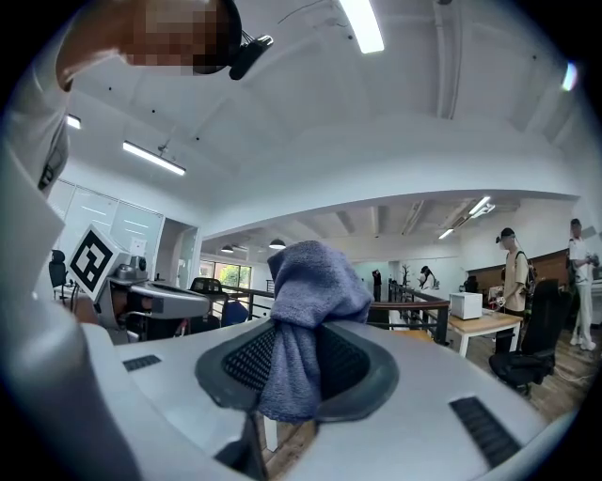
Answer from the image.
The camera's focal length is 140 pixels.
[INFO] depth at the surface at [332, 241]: 7.229 m
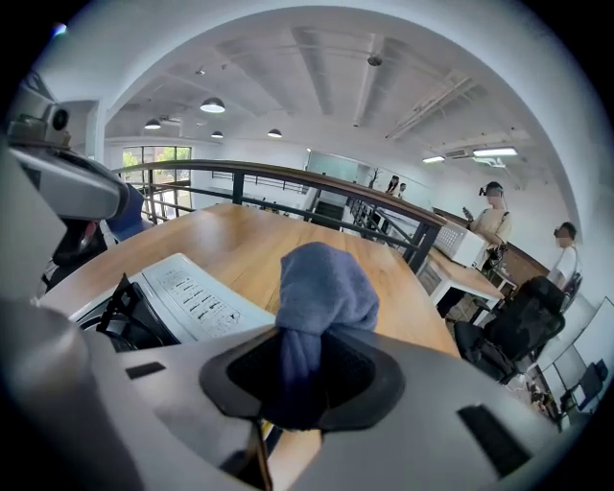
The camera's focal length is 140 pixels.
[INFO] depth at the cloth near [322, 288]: 0.097 m
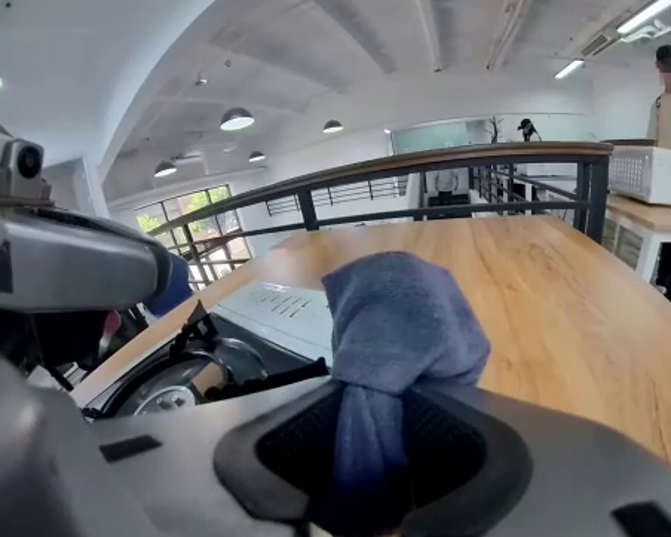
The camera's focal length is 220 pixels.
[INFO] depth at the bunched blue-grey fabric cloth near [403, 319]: 0.093 m
